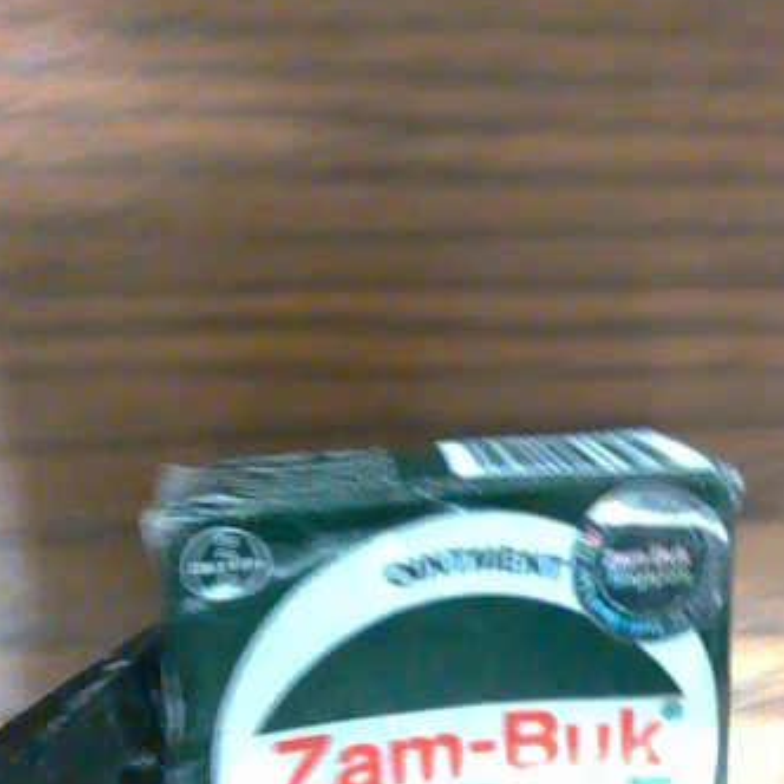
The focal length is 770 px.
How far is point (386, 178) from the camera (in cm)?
9.8
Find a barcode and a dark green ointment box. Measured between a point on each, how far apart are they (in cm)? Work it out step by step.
Barcode: at (624, 452), depth ≈ 9.3 cm
Dark green ointment box: at (449, 629), depth ≈ 8.1 cm
Difference in the image plane ≈ 2.7 cm
Depth difference = 9.3 − 8.1 = 1.2 cm
Straight-line distance = √(difference in the image plane² + depth difference²) = √(2.7² + 1.2²) = 3.0 cm
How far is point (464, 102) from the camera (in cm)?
9.9
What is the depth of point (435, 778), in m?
0.08
